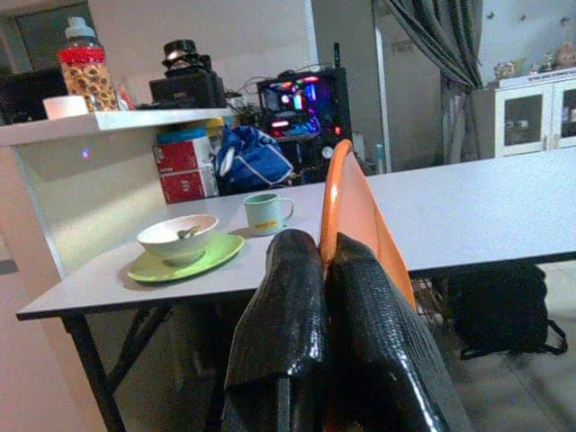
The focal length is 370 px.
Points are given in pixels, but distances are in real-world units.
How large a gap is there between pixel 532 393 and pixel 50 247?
135.2 centimetres

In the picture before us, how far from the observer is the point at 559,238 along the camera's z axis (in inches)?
21.62

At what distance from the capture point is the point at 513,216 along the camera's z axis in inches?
26.13

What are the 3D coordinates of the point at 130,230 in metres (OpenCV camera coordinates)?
(-0.456, 0.046, 1.028)

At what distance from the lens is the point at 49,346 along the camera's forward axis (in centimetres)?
84.4

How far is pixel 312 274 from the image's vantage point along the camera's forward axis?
0.233 feet

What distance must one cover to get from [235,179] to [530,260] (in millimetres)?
983

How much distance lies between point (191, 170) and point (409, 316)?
49.91 inches

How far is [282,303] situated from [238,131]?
4.335 ft

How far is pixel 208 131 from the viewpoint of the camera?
4.588 ft

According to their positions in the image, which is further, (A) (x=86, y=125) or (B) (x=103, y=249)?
(B) (x=103, y=249)

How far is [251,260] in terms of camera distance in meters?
0.66

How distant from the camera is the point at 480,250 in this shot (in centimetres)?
55.4

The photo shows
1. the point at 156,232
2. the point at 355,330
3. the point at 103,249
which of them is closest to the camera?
the point at 355,330

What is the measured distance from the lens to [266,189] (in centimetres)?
132.9

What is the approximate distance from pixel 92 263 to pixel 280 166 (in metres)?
0.72

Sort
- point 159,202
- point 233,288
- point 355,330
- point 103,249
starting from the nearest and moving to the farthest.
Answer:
point 355,330 < point 233,288 < point 103,249 < point 159,202

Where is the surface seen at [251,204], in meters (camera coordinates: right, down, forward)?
(-0.085, -0.021, 0.764)

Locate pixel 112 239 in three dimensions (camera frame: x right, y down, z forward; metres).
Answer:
(-0.480, 0.068, 0.971)

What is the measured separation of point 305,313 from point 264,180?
1.27 meters

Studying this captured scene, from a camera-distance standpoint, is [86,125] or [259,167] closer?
[86,125]

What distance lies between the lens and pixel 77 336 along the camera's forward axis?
26.96 inches

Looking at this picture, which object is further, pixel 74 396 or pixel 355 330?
pixel 74 396
